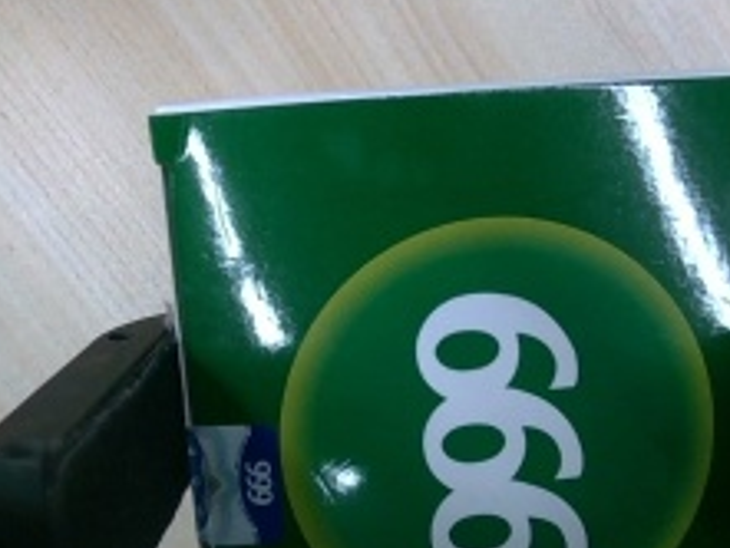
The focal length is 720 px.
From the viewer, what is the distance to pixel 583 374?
3.11 inches

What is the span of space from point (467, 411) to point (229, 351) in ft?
0.090

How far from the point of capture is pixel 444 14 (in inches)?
6.25

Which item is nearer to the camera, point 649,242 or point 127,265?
point 649,242

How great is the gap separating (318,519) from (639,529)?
0.037 meters

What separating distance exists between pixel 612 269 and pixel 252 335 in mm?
41

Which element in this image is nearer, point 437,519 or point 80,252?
point 437,519

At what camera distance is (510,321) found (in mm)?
79

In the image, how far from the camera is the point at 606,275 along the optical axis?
0.078 metres

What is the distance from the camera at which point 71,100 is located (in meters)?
0.160

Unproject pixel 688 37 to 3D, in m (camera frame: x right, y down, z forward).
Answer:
(0.073, -0.053, 0.159)

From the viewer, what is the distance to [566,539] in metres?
0.080

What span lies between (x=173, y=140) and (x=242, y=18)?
0.089 m

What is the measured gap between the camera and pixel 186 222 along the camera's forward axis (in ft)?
0.266

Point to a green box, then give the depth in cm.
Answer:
(467,401), 8.0 cm

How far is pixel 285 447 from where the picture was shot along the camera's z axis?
0.082 meters

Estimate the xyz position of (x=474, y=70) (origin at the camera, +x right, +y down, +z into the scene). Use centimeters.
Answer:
(2.4, -4.5, 15.9)
